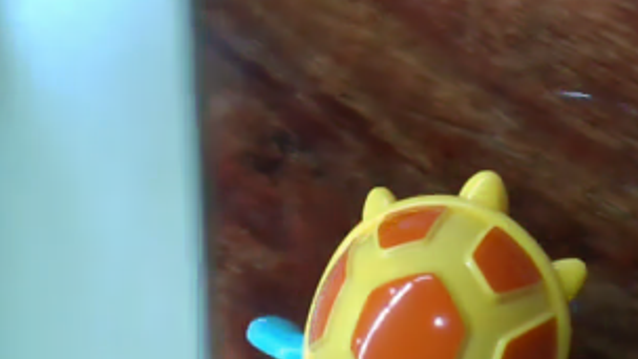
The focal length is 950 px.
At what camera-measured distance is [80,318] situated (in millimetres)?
346

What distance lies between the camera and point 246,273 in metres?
0.606

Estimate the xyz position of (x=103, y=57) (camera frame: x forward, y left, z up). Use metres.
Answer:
(0.339, 0.074, 0.042)

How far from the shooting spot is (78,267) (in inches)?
13.59

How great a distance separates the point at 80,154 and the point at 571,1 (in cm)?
31.2

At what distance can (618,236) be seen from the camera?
0.530 metres

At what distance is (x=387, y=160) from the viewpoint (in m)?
0.574

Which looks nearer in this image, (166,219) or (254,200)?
(166,219)

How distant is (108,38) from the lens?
13.30 inches

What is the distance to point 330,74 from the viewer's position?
0.584 metres

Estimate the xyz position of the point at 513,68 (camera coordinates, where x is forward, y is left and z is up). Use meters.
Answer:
(0.548, -0.113, 0.065)

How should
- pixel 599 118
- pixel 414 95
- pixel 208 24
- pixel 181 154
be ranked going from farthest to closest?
pixel 208 24 > pixel 414 95 > pixel 599 118 > pixel 181 154

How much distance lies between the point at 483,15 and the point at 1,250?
31.4 centimetres

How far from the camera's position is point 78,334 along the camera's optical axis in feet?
1.135

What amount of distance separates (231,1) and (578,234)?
25.7cm

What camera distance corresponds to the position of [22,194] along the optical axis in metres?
0.351

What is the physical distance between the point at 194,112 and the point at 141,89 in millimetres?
20

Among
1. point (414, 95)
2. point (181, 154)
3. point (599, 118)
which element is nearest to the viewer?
point (181, 154)

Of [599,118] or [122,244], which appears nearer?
[122,244]

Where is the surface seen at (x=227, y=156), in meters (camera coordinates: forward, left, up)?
(0.608, 0.058, 0.014)

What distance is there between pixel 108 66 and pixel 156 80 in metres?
0.019

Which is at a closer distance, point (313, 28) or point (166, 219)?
point (166, 219)

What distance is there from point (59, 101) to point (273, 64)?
0.262 meters
